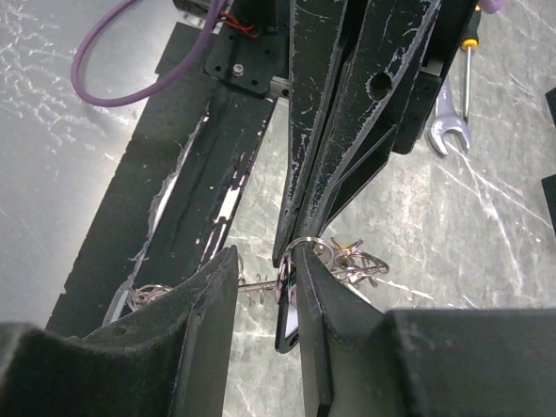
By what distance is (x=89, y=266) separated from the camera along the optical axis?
1.206ft

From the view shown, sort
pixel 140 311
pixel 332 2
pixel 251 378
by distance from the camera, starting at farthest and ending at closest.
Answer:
pixel 251 378 > pixel 332 2 > pixel 140 311

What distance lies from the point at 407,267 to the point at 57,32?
0.428 meters

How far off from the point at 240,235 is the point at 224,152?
8.5 centimetres

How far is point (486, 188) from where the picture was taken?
44.8cm

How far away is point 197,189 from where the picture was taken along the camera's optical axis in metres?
0.400

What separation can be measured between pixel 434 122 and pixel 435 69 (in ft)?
1.009

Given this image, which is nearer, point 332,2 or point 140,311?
point 140,311

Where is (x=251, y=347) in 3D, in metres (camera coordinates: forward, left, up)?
(0.377, 0.024, -0.129)

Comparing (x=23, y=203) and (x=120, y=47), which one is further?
(x=120, y=47)

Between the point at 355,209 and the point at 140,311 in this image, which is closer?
the point at 140,311

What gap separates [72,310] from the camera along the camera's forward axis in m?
0.358

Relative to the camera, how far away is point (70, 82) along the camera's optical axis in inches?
15.85

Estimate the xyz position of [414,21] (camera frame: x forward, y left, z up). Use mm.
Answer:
(127, -43, 59)

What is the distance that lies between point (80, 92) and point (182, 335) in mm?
382

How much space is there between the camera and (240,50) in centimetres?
43.1

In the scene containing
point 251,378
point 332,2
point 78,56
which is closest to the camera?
point 332,2

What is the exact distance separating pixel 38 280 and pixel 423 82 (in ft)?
1.158

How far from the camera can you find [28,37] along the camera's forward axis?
0.407 m

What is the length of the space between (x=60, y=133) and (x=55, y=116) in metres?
0.018

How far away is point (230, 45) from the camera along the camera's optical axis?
43.0 centimetres

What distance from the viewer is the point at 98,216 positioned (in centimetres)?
37.8

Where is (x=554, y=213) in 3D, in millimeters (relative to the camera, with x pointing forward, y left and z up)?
(446, -308, -5)
